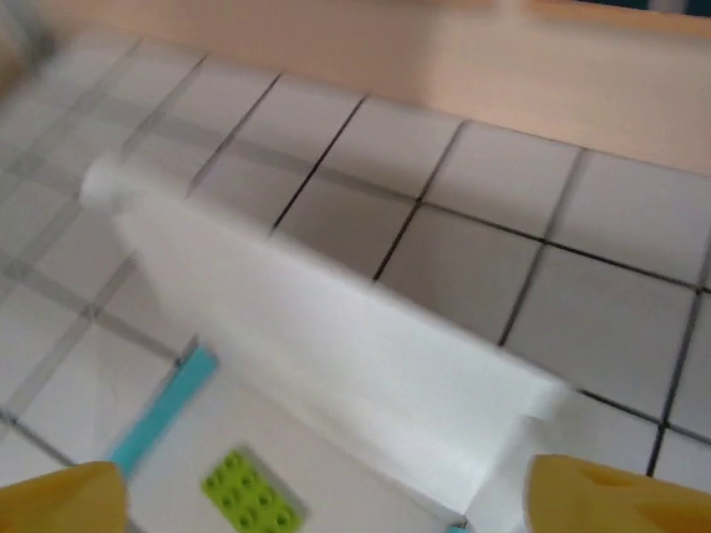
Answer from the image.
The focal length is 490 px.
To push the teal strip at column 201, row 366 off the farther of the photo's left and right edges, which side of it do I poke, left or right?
left
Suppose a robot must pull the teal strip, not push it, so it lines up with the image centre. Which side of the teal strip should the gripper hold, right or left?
right
